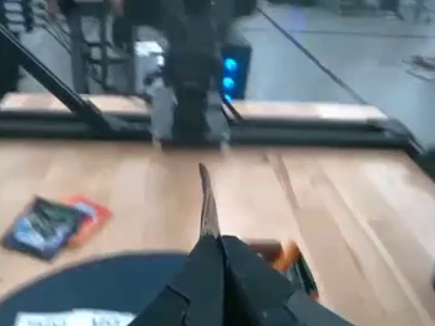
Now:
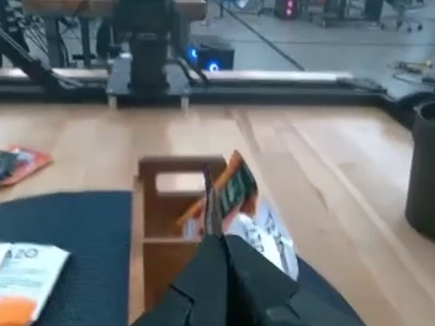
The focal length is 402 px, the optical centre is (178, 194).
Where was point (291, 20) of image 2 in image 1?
[306, 6]
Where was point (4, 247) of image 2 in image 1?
[88, 315]
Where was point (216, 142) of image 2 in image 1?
[256, 193]
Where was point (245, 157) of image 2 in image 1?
[284, 211]
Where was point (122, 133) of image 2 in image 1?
[168, 181]
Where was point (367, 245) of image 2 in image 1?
[399, 316]
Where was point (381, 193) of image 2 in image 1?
[411, 260]
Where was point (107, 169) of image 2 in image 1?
[161, 226]
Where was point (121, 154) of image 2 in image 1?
[171, 207]
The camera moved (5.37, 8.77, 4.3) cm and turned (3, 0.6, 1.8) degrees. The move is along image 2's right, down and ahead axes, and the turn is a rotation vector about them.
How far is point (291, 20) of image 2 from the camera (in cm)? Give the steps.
Match in image 1: (306, 6)
Lens distortion: small
Without the rotation = (306, 6) rotated by (-3, -0.6, -1.8) degrees = (293, 28)
Shift in y = 28 - 20 = 8 px, too small to triangulate
Estimated depth: about 508.4 cm
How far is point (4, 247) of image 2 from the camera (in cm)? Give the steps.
Match in image 1: (88, 315)
Lens distortion: small
Without the rotation = (88, 315) rotated by (-3, -0.6, -1.8) degrees = (86, 342)
Shift in y = 342 - 247 = 95 px
Pixels from centre = 342 - 194 = 148 px
Depth = (focal length * move down - pixels from centre * move ahead) / shift = (402 * 8.77 - 148 * 4.3) / 95 = (3525.54 - 636.4) / 95 = 2889.14 / 95 = 30.4 cm
